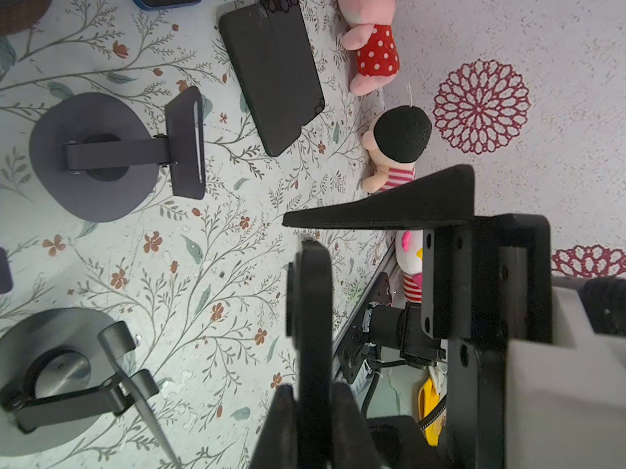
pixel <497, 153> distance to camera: 0.683 metres
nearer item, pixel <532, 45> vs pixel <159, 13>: pixel <159, 13>
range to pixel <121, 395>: 0.210 metres
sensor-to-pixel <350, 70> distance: 0.553 metres
